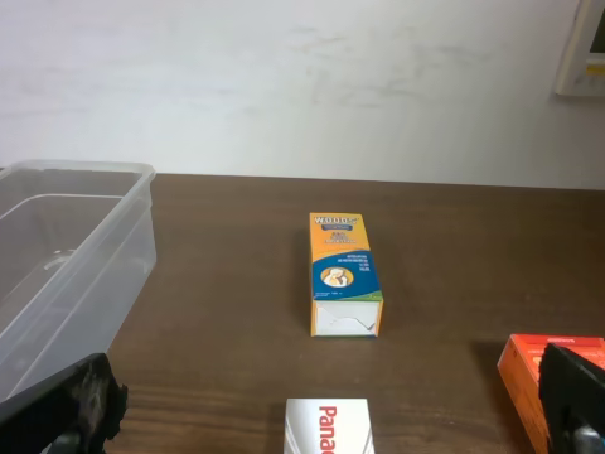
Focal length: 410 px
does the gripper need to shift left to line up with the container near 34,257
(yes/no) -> Yes
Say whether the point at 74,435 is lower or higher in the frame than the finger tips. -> Lower
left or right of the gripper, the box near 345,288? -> Right
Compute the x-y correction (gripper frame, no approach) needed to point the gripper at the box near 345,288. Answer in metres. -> 0.028 metres right, 0.114 metres down
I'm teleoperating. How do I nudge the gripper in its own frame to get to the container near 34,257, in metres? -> 0.275 metres left, 0.125 metres down, 0.279 metres forward
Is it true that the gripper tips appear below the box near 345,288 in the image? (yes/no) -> Yes
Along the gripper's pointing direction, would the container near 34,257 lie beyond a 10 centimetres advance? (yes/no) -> Yes
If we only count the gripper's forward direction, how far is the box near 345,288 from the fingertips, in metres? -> 0.211 metres
